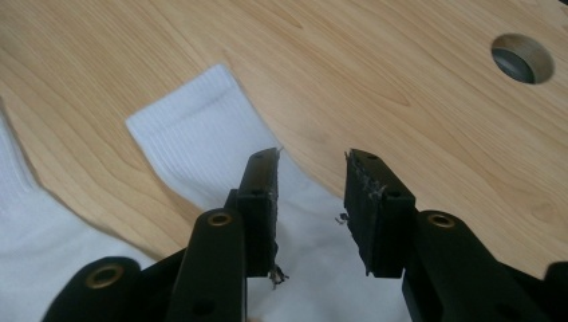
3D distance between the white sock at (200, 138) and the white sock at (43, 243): 98 millimetres
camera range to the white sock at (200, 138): 182 millimetres
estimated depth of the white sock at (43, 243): 150 millimetres
